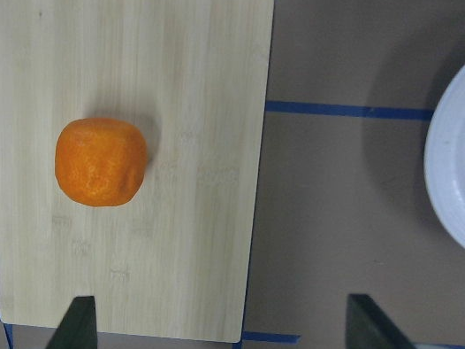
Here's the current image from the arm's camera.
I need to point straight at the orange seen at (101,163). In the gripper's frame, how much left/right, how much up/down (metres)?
You'd move 0.077 m to the left and 0.039 m up.
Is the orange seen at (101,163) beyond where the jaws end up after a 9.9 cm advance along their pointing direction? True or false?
True
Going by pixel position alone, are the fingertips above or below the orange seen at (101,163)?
In the 2D image, the fingertips are below the orange seen at (101,163).
